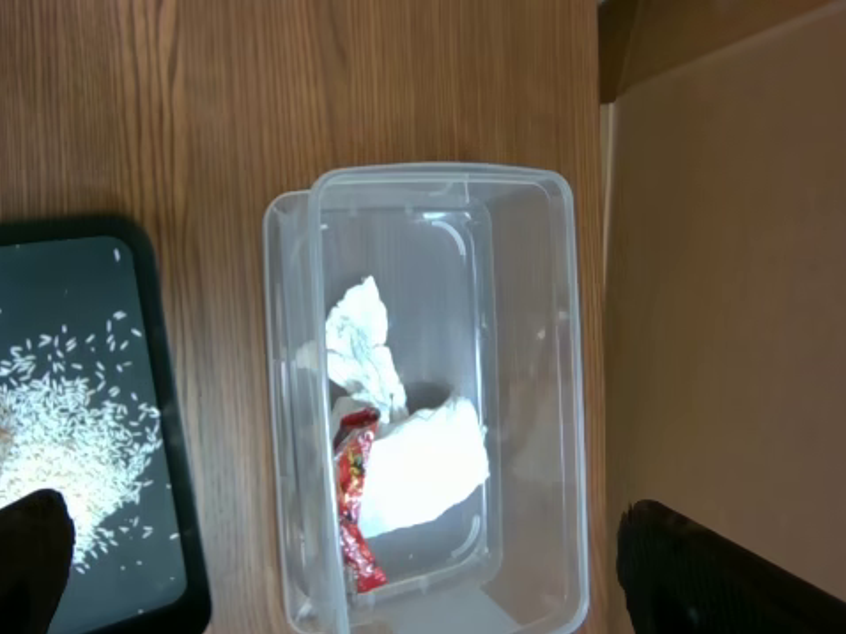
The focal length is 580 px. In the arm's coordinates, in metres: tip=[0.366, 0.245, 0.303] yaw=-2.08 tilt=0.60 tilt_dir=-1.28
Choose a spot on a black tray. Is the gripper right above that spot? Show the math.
Black tray: at (61, 255)
Spot straight below the gripper: (144, 355)
Error right in the picture ≈ -0.049 m
Error up in the picture ≈ 0.063 m
Picture right, in the arm's axes = (cos(yaw), sin(yaw)) = (cos(-2.08), sin(-2.08)) = (-0.487, -0.873)
Picture up, in the arm's axes = (-sin(yaw), cos(yaw)) = (0.873, -0.487)
Move = error right × picture right + error up × picture up = -0.049 × (-0.487, -0.873) + 0.063 × (0.873, -0.487) = (0.079, 0.012) m
Goal = tip + move = (0.366, 0.245) + (0.079, 0.012) = (0.445, 0.257) m
Distance to move = √(0.079² + 0.012²) = 0.080 m
Lined up (within 0.02 m)? 0.080 ≥ 0.02, so no
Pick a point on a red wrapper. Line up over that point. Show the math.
Red wrapper: at (360, 424)
Spot straight below the gripper: (144, 355)
Error right in the picture ≈ 0.129 m
Error up in the picture ≈ -0.044 m
Picture right, in the arm's axes = (cos(yaw), sin(yaw)) = (cos(-2.08), sin(-2.08)) = (-0.487, -0.873)
Picture up, in the arm's axes = (-sin(yaw), cos(yaw)) = (0.873, -0.487)
Move = error right × picture right + error up × picture up = 0.129 × (-0.487, -0.873) + (-0.044) × (0.873, -0.487) = (-0.101, -0.091) m
Goal = tip + move = (0.366, 0.245) + (-0.101, -0.091) = (0.265, 0.154) m
Distance to move = √((-0.101)² + (-0.091)²) = 0.136 m
Lined up before moving (within 0.02 m)? 0.136 ≥ 0.02, so no
